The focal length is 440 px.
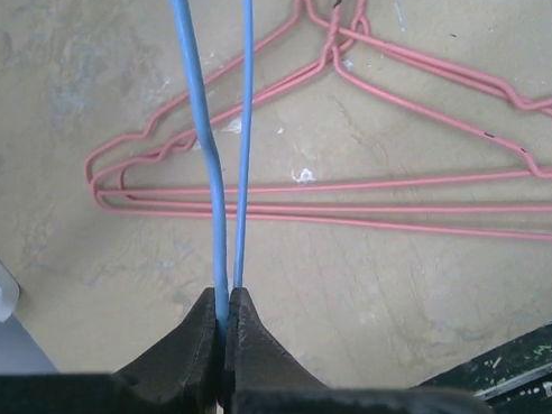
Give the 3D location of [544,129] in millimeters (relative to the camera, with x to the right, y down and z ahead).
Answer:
(168, -48, 282)

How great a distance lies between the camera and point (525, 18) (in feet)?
0.891

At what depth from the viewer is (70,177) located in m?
0.381

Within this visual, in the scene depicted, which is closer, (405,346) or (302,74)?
(302,74)

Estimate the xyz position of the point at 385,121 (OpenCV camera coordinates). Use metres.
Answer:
(0.074, -0.058, 0.305)

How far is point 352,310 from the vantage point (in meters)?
0.343

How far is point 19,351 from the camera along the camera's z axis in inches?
17.85

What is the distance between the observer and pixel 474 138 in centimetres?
29.3

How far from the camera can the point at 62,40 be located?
0.351m

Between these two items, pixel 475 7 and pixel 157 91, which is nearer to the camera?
pixel 475 7

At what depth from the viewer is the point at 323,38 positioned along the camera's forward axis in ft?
0.990

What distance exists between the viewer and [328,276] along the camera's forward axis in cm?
34.2

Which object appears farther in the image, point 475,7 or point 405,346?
point 405,346

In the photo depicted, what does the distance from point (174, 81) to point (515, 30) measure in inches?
9.11

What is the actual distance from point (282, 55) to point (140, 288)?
0.235 m

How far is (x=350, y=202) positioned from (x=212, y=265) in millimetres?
132

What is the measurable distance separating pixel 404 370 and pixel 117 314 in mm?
261
